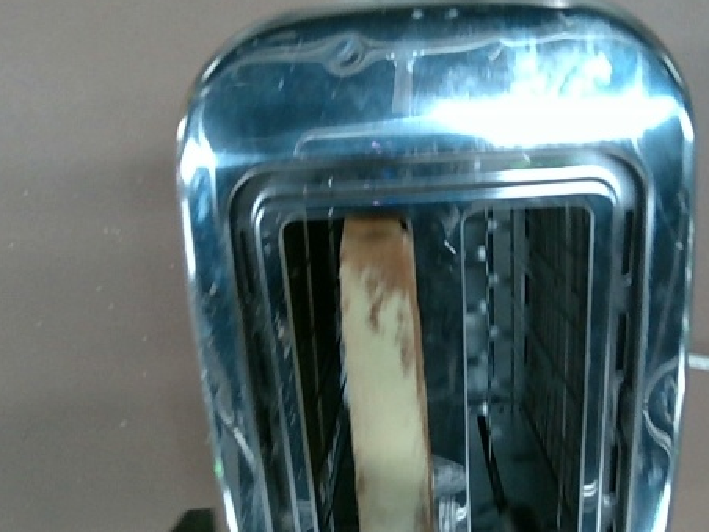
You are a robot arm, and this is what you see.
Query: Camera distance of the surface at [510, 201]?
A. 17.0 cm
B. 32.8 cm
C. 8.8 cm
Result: A.
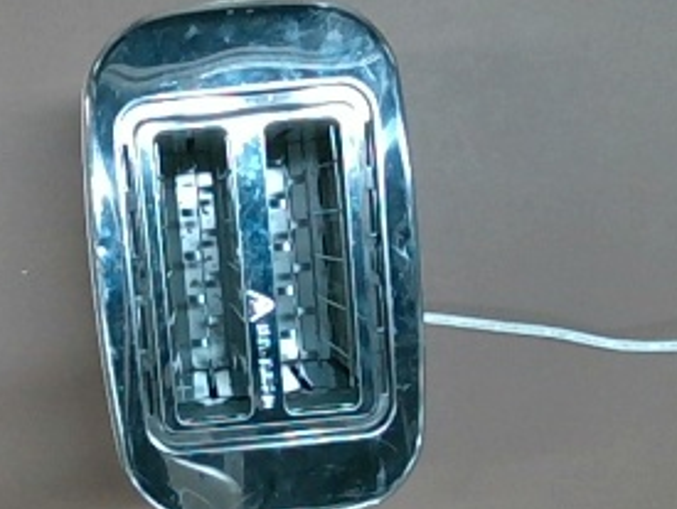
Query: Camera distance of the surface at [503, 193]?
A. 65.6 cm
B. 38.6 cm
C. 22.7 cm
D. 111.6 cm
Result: A.
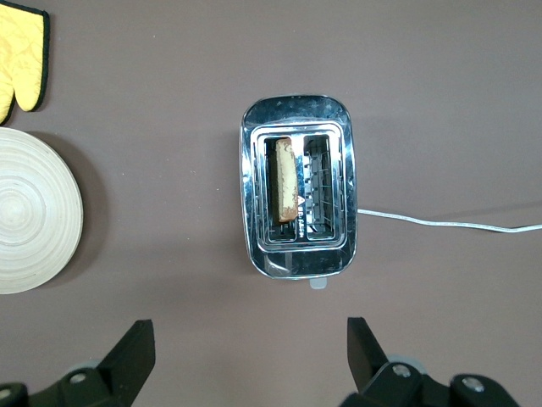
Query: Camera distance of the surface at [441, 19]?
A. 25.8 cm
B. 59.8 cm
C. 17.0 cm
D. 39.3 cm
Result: B.
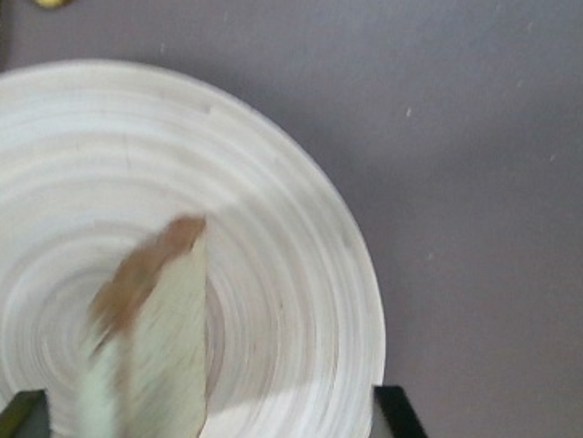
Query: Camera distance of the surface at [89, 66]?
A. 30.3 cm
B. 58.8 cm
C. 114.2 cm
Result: A.
